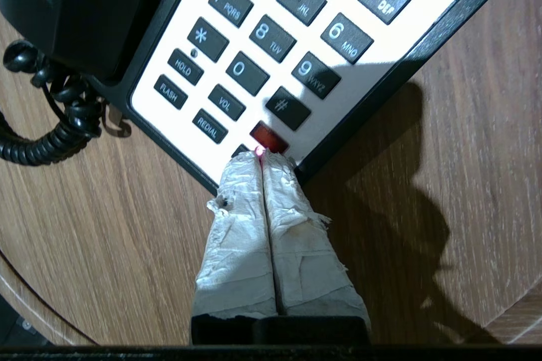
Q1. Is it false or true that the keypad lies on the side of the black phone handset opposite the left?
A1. true

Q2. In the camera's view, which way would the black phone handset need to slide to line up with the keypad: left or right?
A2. right

